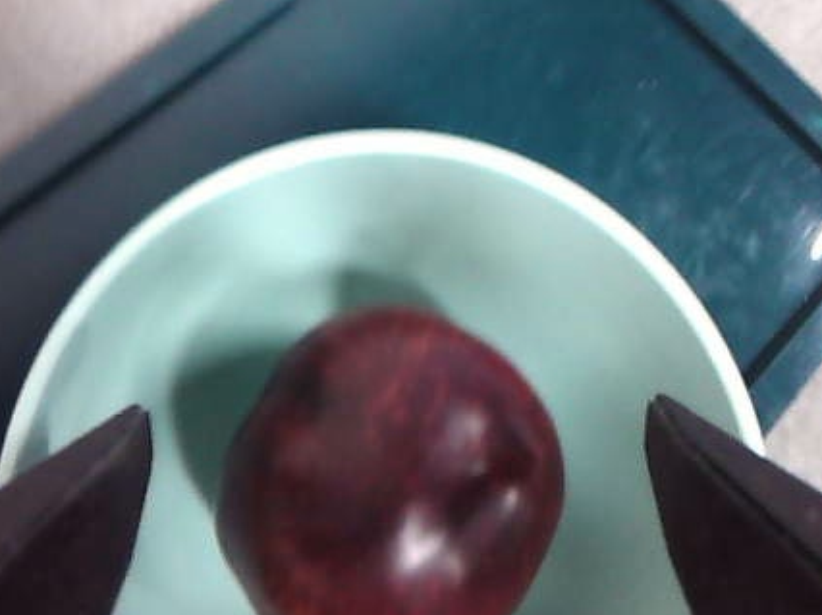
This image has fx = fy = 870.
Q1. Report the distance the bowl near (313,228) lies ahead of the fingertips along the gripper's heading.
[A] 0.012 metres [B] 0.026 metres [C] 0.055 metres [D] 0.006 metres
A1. C

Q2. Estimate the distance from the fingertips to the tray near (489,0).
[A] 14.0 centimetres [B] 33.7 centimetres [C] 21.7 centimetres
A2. A

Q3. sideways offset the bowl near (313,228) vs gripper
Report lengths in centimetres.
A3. Left by 1.8 centimetres

